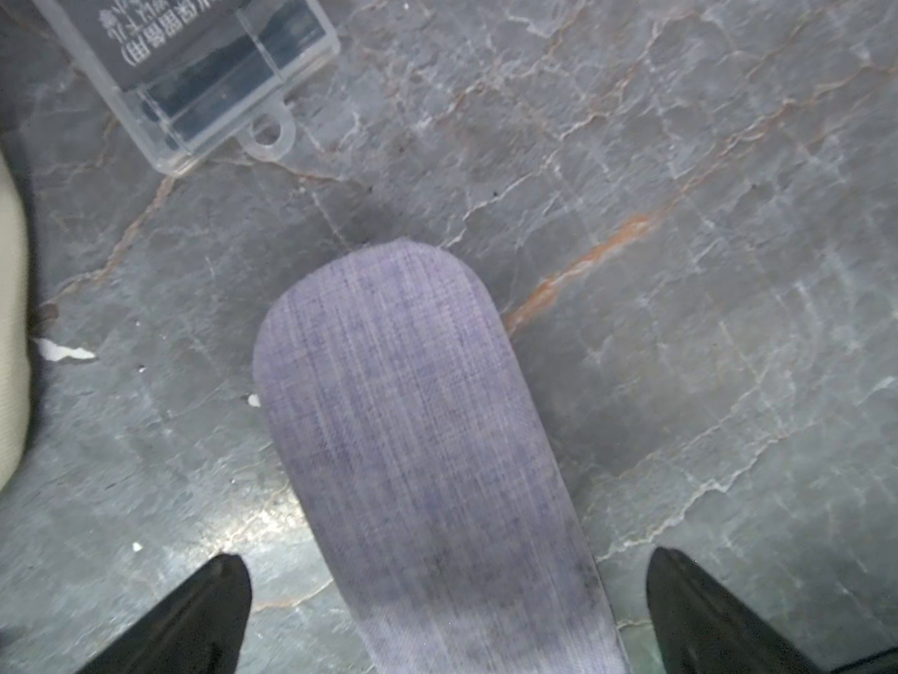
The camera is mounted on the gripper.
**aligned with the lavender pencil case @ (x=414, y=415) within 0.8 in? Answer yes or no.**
no

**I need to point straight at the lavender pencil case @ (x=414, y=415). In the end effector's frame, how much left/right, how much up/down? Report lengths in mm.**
left by 8 mm, up by 32 mm

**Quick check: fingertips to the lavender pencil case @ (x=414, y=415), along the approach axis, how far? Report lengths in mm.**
12 mm

